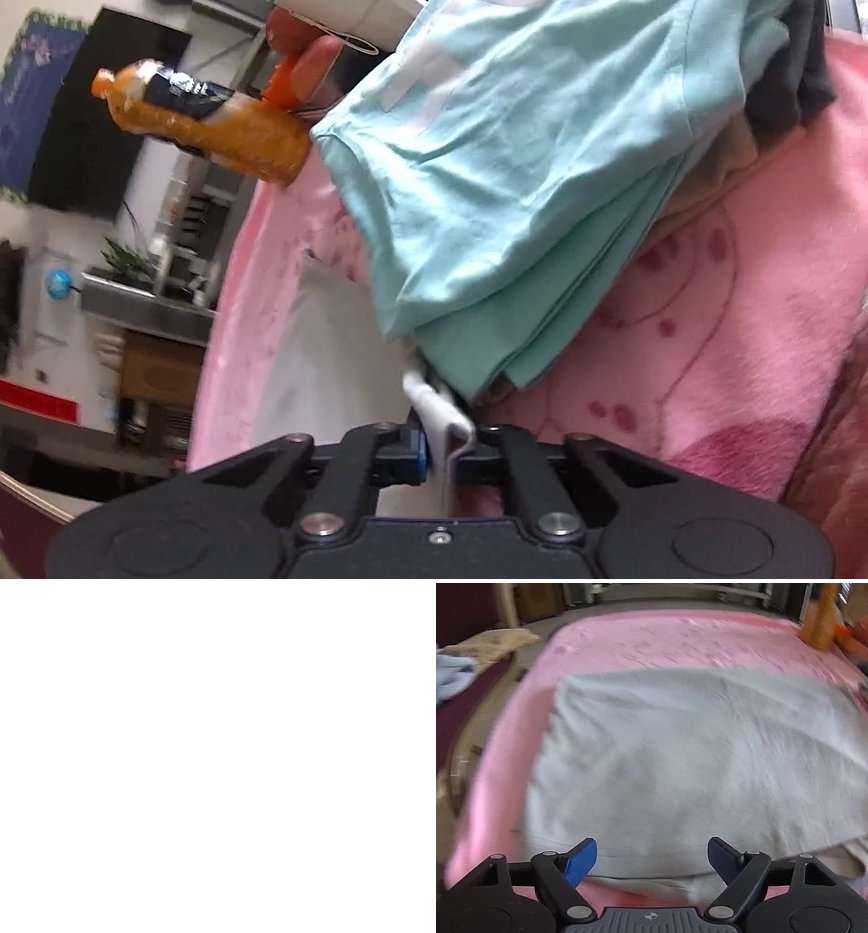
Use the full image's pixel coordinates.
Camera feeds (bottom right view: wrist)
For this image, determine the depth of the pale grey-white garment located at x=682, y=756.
About 21.3 cm
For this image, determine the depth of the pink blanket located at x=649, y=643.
About 38.2 cm
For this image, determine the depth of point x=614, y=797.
About 18.8 cm
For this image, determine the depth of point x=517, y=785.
About 20.3 cm
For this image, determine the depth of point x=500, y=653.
About 30.1 cm
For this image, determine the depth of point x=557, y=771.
About 20.6 cm
